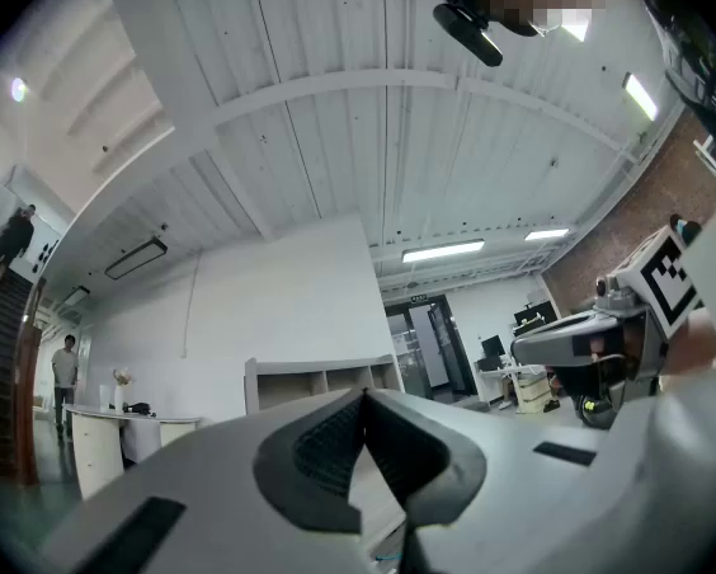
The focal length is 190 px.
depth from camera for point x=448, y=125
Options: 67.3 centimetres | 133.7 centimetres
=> 133.7 centimetres
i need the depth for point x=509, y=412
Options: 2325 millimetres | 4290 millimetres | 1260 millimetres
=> 2325 millimetres
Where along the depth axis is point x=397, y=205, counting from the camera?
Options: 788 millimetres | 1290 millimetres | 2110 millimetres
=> 2110 millimetres
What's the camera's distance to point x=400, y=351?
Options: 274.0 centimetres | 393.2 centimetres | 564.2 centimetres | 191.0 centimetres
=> 393.2 centimetres
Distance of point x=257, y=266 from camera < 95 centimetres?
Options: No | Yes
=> No
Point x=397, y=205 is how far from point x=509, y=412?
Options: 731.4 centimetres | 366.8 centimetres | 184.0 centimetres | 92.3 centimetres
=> 366.8 centimetres
